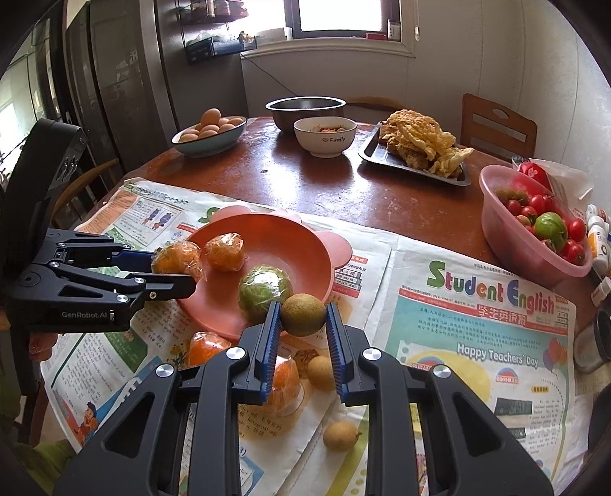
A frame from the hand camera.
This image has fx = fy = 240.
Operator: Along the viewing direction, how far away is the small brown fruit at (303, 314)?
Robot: 11.2 centimeters
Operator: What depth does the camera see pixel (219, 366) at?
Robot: 7.1 centimeters
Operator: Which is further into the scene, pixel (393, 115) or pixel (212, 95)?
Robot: Pixel (212, 95)
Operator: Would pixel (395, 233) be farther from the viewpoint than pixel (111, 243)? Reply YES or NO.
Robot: YES
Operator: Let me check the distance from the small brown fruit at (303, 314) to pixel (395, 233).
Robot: 18.3 centimeters
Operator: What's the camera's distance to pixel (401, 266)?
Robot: 21.9 centimeters
